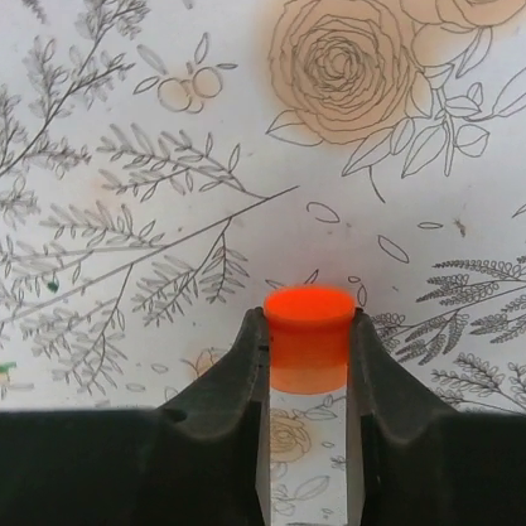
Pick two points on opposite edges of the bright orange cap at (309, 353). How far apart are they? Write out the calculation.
Real size ≈ 3.2 cm
Endpoints: (309, 285), (309, 394)
Size in pixels = 394 - 285 = 109 px
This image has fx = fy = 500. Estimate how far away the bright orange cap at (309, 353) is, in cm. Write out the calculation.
Distance = focal length × real size / size in pixels = 500 × 3.2 / 109 = 14.7 cm
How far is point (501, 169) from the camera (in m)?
0.140
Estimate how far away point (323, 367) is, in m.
0.145
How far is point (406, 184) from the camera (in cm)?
14.5
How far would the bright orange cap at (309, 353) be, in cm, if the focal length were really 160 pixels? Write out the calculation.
Distance = focal length × real size / size in pixels = 160 × 3.2 / 109 = 4.7 cm
